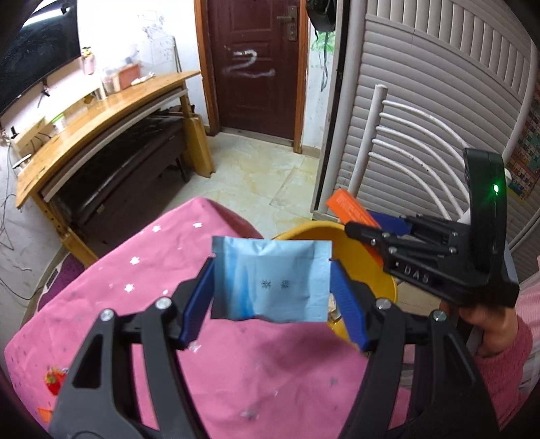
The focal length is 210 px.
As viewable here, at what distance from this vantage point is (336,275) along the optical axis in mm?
101

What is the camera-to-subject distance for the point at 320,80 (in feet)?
3.720

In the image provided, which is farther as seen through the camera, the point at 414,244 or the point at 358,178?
the point at 358,178

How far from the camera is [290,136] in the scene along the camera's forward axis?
1620 mm

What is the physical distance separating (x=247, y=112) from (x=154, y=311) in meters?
1.802

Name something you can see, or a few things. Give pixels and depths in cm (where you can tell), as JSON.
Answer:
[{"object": "blue sachet", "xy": [272, 282], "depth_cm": 11.0}, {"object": "pink table", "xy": [236, 371], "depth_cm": 13.4}, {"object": "red wrapper", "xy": [56, 382]}]

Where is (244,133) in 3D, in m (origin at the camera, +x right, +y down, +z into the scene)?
(-0.261, -0.727, 1.786)

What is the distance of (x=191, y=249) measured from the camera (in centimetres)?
21.0

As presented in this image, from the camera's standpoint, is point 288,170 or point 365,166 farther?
point 288,170

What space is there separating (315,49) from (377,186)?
3.059 feet

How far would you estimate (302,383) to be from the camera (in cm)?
12.6

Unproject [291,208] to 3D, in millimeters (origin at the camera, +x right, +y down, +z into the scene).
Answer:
(108, -30, 1254)

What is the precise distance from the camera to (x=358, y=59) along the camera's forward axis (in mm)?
506

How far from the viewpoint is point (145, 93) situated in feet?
2.426

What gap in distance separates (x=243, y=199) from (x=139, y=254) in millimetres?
1113

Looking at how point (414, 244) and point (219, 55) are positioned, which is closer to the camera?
point (414, 244)

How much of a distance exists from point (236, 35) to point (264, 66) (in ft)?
1.155

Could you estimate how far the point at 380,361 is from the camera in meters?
0.044
